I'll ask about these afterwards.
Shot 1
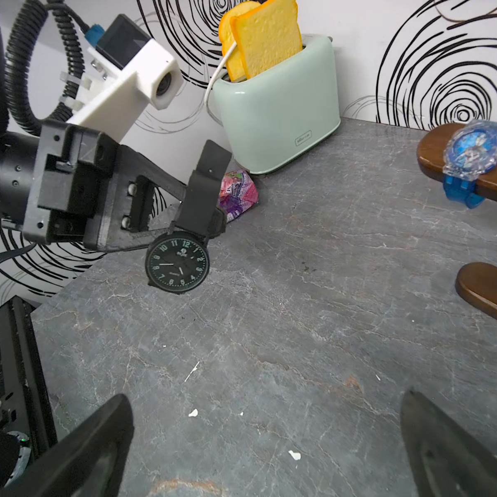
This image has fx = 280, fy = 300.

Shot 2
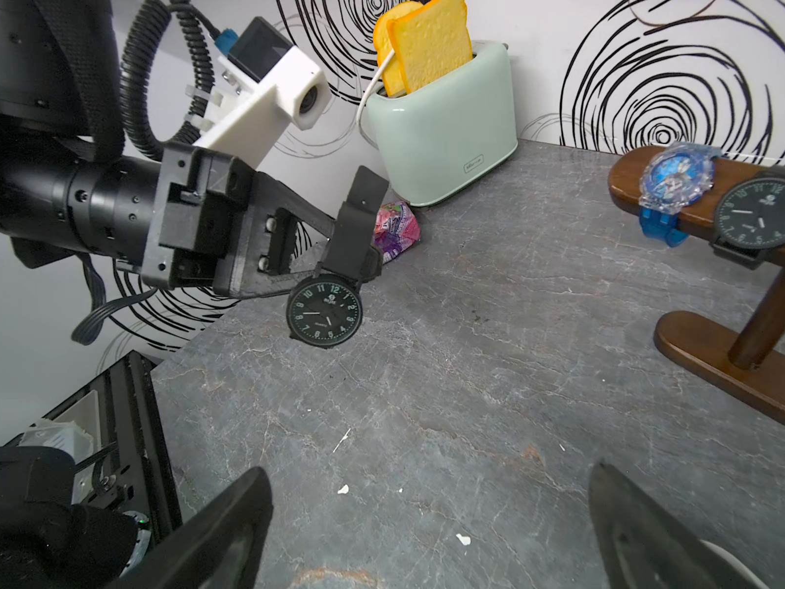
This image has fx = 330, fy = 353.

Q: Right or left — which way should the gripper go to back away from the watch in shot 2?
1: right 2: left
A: 2
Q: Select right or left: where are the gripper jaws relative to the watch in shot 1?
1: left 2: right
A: 1
